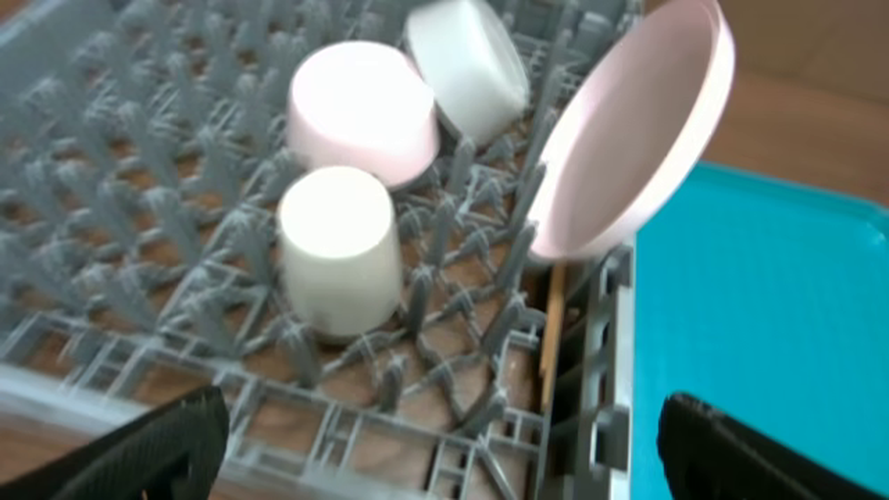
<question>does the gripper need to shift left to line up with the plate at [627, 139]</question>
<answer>no</answer>
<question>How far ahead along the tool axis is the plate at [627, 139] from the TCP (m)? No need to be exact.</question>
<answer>About 0.25 m.</answer>
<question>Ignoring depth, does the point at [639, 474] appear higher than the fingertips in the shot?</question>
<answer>No.</answer>
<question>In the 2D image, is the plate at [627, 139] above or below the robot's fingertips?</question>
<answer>Above.</answer>
